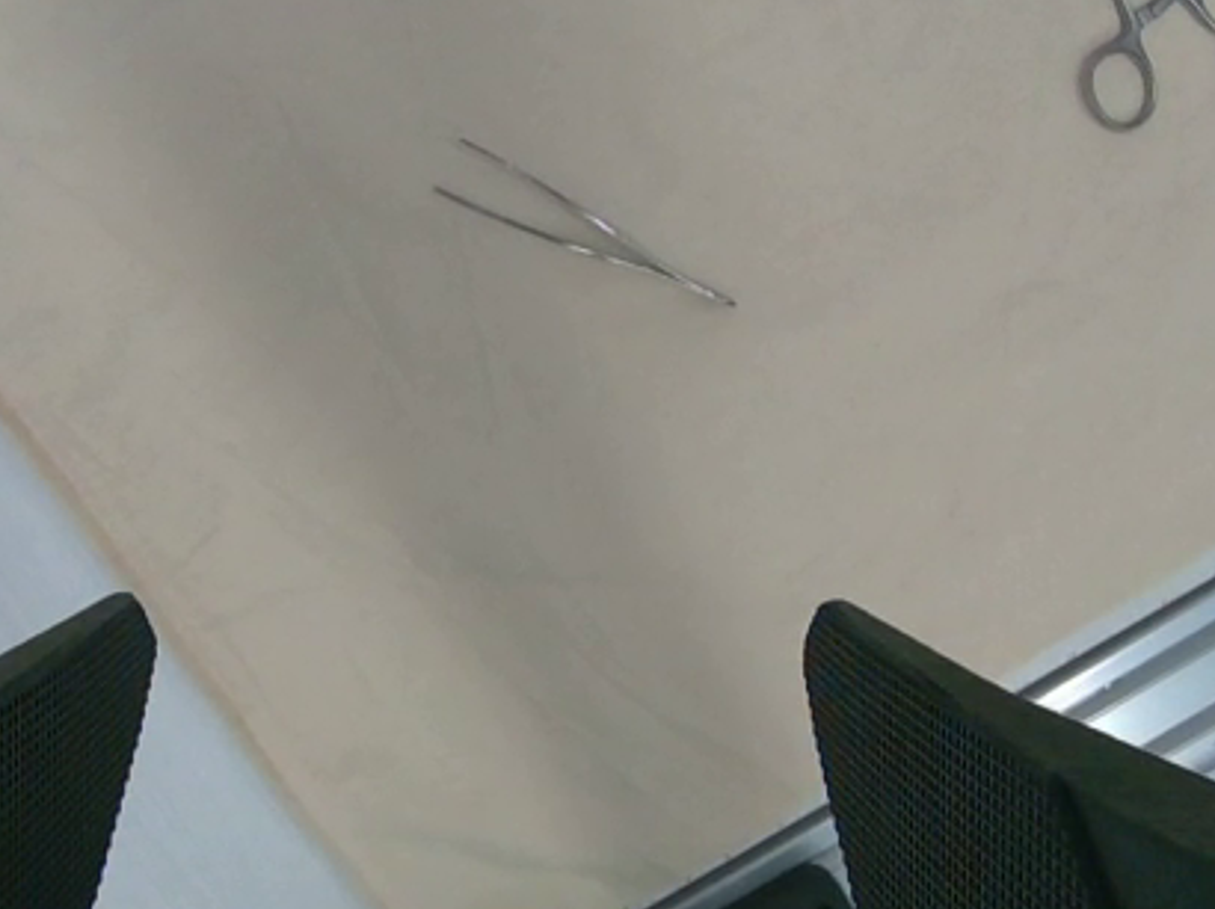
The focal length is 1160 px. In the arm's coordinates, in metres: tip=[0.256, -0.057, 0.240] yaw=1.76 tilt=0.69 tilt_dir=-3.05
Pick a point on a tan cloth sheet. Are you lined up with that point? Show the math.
Tan cloth sheet: pixel (131, 34)
Where the gripper would land, going straight down: (428, 407)
Offset right in the image ~ -0.087 m
Offset up in the image ~ 0.112 m
Image right, in the arm's axes = (cos(yaw), sin(yaw)) = (cos(1.76), sin(1.76)) = (-0.188, 0.982)
Image up, in the arm's axes = (-sin(yaw), cos(yaw)) = (-0.982, -0.188)
Move = offset right * image right + offset up * image up = -0.087 * (-0.188, 0.982) + 0.112 * (-0.982, -0.188) = (-0.094, -0.106) m
New position = tip + move = (0.256, -0.057) + (-0.094, -0.106) = (0.162, -0.163) m
Distance to move = sqrt((-0.094)**2 + (-0.106)**2) = 0.142 m
Lined up (within 0.02 m)? 0.142 >= 0.02, so no
